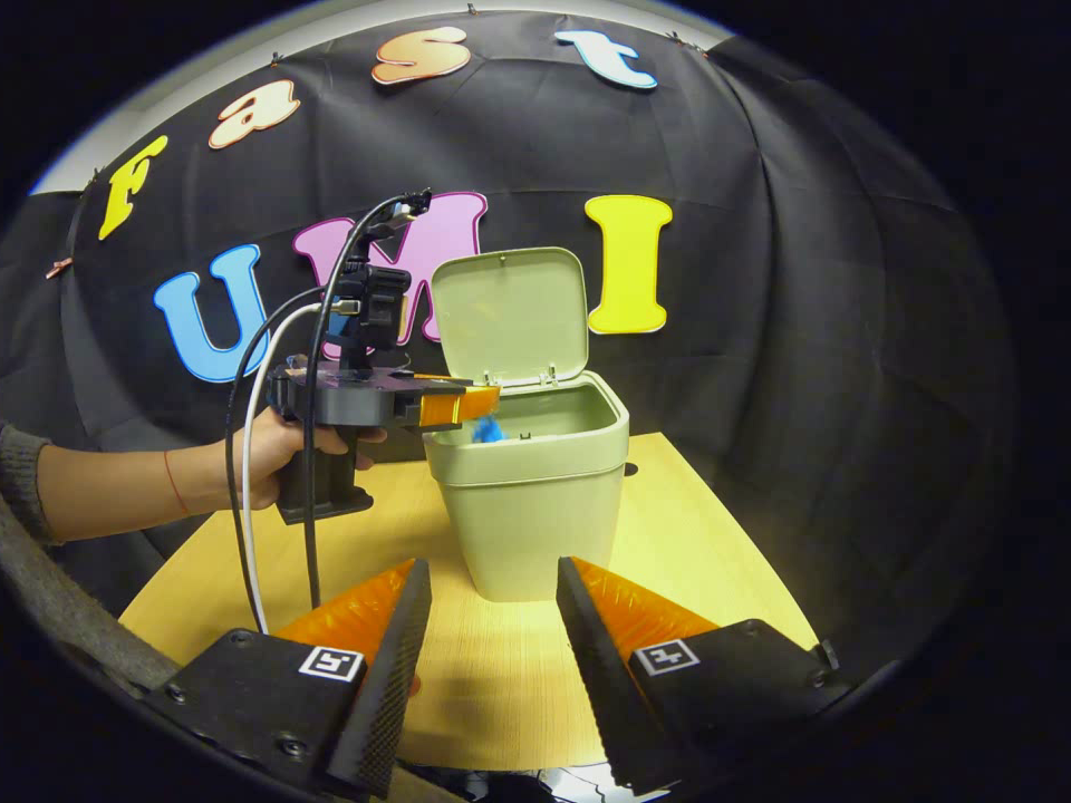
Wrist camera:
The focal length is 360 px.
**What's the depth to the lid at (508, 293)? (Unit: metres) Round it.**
Roughly 0.42 metres.

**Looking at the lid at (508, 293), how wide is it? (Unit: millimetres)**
I'd say 189 millimetres.

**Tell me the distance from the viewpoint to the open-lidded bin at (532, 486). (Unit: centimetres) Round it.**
Maybe 33 centimetres.

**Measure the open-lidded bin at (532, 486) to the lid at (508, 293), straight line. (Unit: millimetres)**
Around 263 millimetres.

